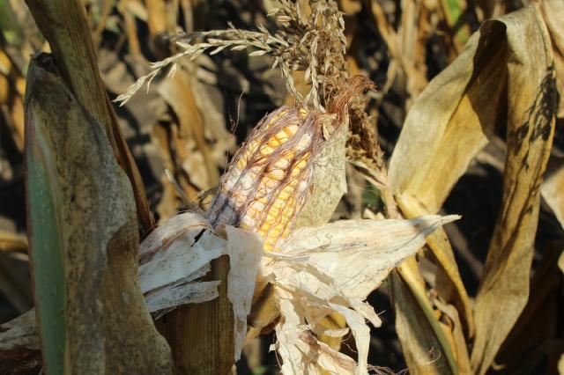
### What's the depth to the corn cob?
593 mm

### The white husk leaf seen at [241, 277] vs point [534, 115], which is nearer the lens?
The white husk leaf seen at [241, 277]

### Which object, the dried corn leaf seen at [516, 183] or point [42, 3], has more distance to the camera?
The dried corn leaf seen at [516, 183]

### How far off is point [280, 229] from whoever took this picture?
602 mm

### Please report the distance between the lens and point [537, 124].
741 mm

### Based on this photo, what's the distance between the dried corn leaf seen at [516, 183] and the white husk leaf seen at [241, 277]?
309 mm

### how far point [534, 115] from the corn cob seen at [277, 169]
254 mm

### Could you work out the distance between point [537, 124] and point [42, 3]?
426 mm

